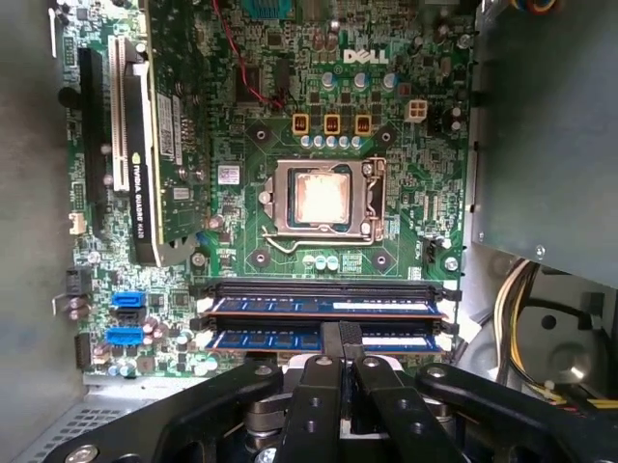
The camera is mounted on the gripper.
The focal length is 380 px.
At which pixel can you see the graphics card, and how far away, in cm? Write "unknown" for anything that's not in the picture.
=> (x=159, y=145), 16.3 cm
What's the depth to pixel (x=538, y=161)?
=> 17.2 cm.
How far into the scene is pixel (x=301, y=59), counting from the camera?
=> 22.5 cm.
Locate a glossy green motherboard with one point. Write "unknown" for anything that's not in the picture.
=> (x=406, y=174)
